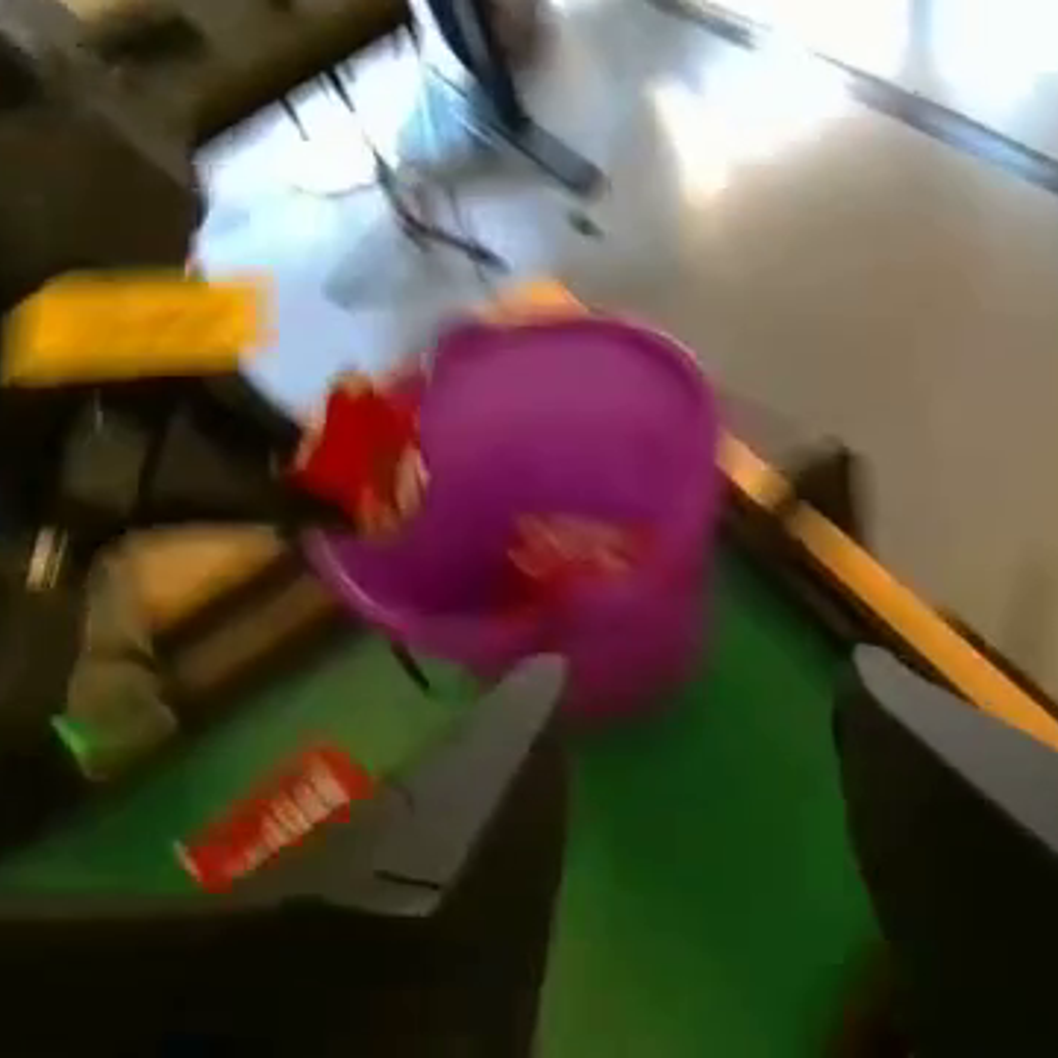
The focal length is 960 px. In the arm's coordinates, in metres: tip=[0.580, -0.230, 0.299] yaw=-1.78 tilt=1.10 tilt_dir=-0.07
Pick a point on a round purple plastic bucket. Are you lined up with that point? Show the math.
Round purple plastic bucket: at (565, 401)
Where the gripper would land if lowered vertically: below the image
Error right in the image ≈ -0.090 m
Error up in the image ≈ 0.278 m
Image right, in the arm's axes = (cos(yaw), sin(yaw)) = (cos(-1.78), sin(-1.78)) = (-0.208, -0.978)
Image up, in the arm's axes = (-sin(yaw), cos(yaw)) = (0.978, -0.208)
Move = error right · image right + error up · image up = -0.090 · (-0.208, -0.978) + 0.278 · (0.978, -0.208) = (0.291, 0.030) m
Target = tip + move = (0.580, -0.230) + (0.291, 0.030) = (0.871, -0.200) m
Distance to move = √(0.291² + 0.030²) = 0.293 m
Lined up (within 0.02 m)? 0.293 ≥ 0.02, so no
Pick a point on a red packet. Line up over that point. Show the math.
Red packet: at (318, 783)
Where the gripper would land if lowered vertically: below the image
Error right in the image ≈ -0.233 m
Error up in the image ≈ 0.148 m
Image right, in the arm's axes = (cos(yaw), sin(yaw)) = (cos(-1.78), sin(-1.78)) = (-0.208, -0.978)
Image up, in the arm's axes = (-sin(yaw), cos(yaw)) = (0.978, -0.208)
Move = error right · image right + error up · image up = -0.233 · (-0.208, -0.978) + 0.148 · (0.978, -0.208) = (0.193, 0.197) m
Target = tip + move = (0.580, -0.230) + (0.193, 0.197) = (0.773, -0.033) m
Distance to move = √(0.193² + 0.197²) = 0.276 m
Lined up before the move (within 0.02 m)? 0.276 ≥ 0.02, so no
